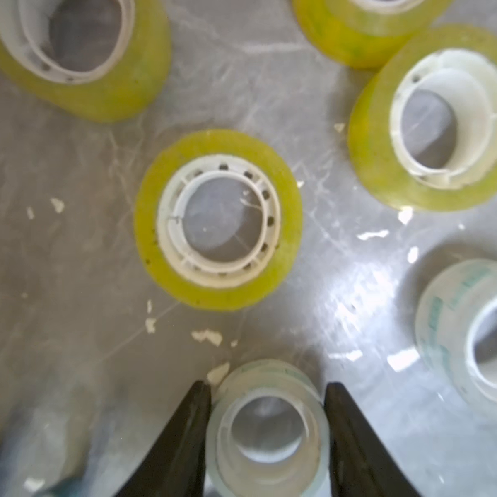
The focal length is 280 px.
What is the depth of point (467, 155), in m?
0.09
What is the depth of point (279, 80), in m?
0.09
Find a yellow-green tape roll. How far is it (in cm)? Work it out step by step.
Position in the image: (215, 154)
Edges: (205, 308), (231, 131)
Apparent size = √((231 - 205)² + (308 - 131)²) = 179 px
Actual size ≈ 4.9 cm
Distance from the camera = focal length × actual size / apparent size = 280 × 4.9 / 179 = 7.7 cm
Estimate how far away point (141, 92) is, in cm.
8.5
